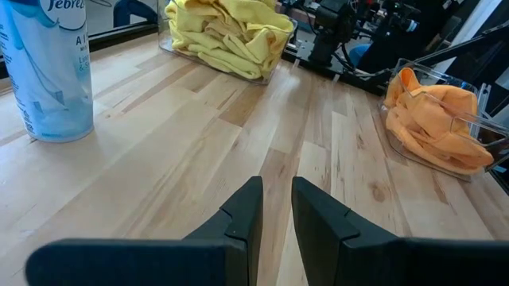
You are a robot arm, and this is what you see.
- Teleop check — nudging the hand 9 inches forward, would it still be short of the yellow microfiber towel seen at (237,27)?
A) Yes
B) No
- A
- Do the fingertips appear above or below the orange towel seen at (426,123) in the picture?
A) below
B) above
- A
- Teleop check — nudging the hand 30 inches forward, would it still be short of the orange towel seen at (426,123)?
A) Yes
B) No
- B
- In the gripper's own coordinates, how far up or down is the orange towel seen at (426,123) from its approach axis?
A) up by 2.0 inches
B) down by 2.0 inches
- B
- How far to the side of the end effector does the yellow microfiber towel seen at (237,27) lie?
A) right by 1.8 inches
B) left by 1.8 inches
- B
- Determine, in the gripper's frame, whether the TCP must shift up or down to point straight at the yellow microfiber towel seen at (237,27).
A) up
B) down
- A
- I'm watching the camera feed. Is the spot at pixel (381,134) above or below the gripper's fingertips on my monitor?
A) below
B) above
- B
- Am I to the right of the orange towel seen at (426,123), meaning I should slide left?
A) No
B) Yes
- A
